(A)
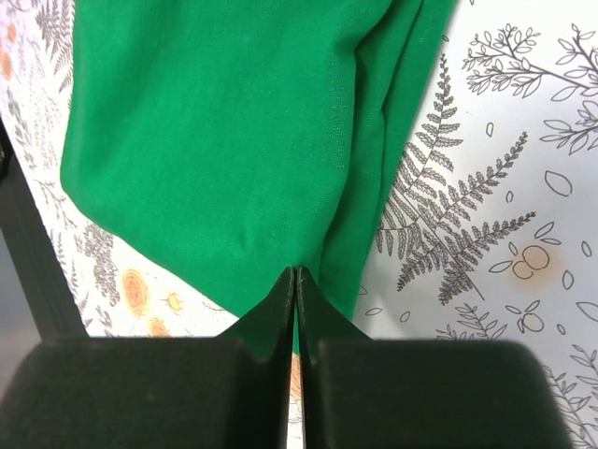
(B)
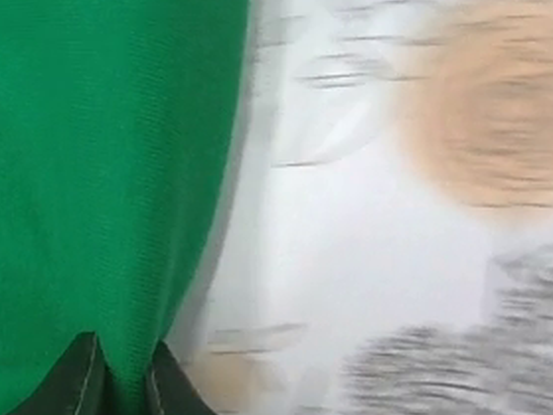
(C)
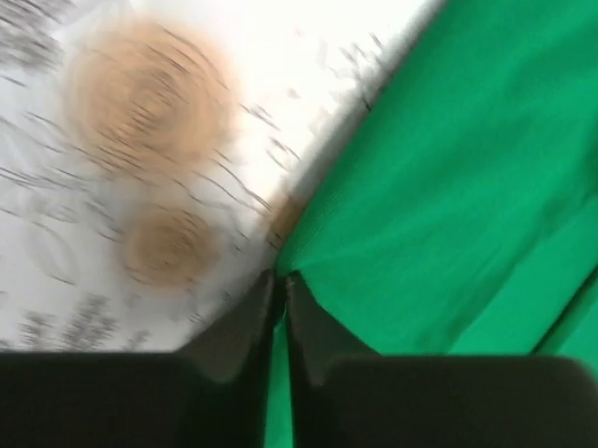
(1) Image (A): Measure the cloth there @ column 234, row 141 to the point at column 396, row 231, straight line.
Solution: 8.8 centimeters
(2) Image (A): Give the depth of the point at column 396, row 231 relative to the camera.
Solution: 16.0 centimeters
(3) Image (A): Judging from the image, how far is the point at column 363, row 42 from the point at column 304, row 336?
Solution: 11.8 centimeters
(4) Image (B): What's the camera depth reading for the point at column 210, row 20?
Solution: 15.4 centimeters
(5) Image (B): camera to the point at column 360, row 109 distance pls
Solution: 15.9 centimeters
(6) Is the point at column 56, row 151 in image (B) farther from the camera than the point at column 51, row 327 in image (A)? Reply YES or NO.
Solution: NO
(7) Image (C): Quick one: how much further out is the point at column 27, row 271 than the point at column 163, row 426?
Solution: 8.9 centimeters
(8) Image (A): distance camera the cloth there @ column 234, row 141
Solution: 17.8 centimeters
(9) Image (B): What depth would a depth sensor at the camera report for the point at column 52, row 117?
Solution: 15.1 centimeters
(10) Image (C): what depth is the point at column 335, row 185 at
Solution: 13.9 centimeters
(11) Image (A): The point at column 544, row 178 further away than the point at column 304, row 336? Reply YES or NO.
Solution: YES
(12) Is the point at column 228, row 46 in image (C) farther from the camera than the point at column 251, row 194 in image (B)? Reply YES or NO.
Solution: NO
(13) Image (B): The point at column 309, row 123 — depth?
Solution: 15.9 centimeters
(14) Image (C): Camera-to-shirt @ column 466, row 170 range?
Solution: 15.3 centimeters
